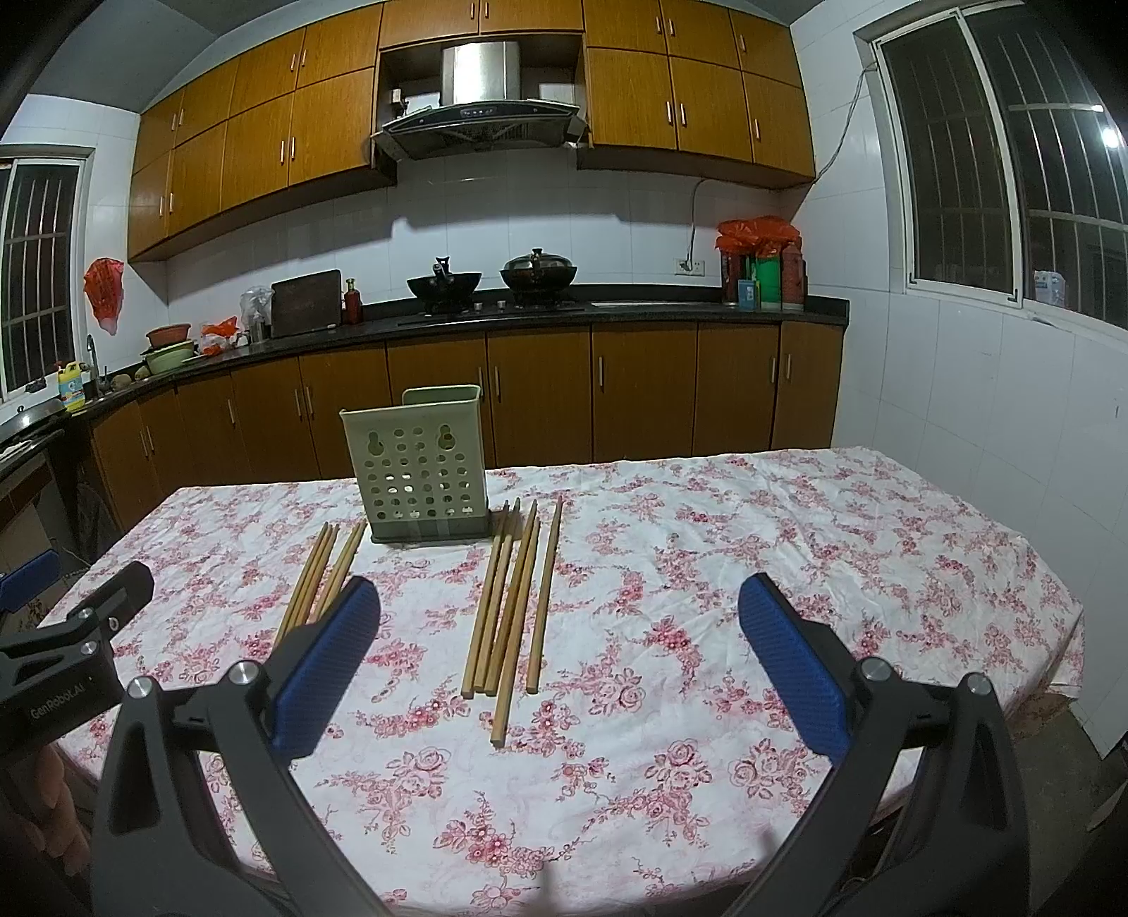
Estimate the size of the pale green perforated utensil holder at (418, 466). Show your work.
True size ≈ 15.9 cm
Edges: (409, 390), (421, 542)
Size in pixels = √((421 − 409)² + (542 − 390)²) = 152 px
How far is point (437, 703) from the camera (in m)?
0.244
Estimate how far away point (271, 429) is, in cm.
153.5
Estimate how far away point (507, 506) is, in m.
0.486
